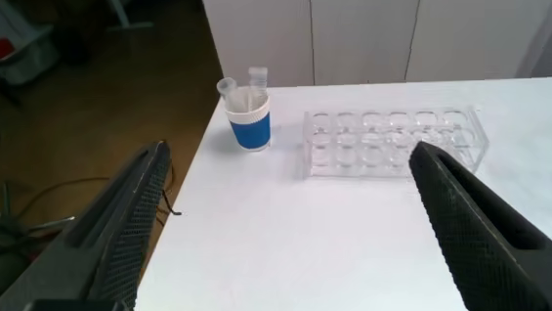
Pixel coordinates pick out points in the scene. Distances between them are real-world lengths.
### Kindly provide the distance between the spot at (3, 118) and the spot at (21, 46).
0.74 m

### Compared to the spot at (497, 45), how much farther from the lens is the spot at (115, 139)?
0.80 m

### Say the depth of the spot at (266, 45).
1.31 m

